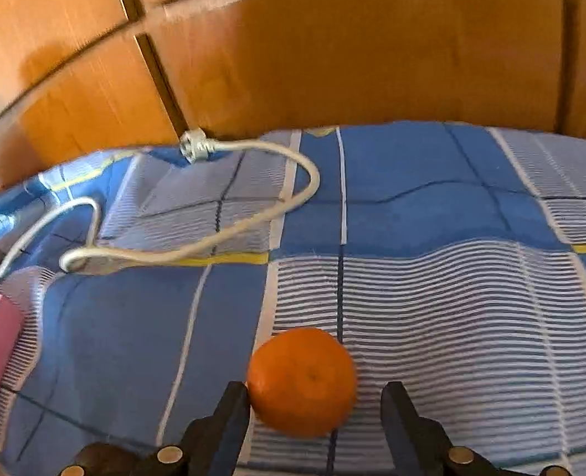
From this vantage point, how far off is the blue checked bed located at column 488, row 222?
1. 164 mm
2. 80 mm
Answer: 1
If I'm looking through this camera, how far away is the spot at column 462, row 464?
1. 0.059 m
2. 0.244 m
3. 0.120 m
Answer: 1
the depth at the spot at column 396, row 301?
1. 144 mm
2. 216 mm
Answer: 1
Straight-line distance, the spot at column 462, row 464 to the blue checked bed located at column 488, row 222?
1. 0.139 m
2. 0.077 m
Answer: 1
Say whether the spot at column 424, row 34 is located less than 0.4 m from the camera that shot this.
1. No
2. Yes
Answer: 2
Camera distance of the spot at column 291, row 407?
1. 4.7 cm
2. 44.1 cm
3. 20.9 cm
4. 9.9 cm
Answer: 4
